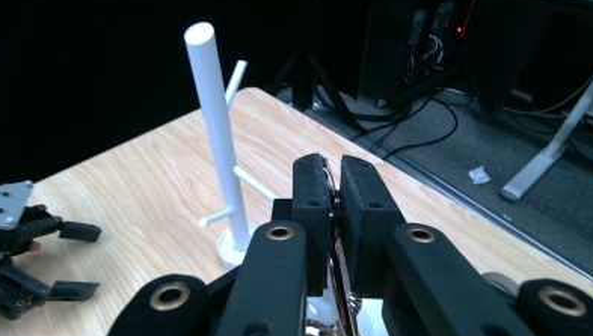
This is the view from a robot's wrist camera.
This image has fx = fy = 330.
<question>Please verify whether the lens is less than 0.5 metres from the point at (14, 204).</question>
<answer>Yep.</answer>
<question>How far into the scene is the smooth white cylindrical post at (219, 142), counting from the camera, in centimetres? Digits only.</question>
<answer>27.3</answer>
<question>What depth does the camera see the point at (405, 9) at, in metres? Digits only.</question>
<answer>1.295</answer>
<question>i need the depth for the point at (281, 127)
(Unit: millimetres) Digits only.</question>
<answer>573</answer>
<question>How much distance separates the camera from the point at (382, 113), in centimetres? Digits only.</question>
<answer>166.4</answer>
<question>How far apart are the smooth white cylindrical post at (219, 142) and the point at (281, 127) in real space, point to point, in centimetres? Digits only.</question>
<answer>30.7</answer>
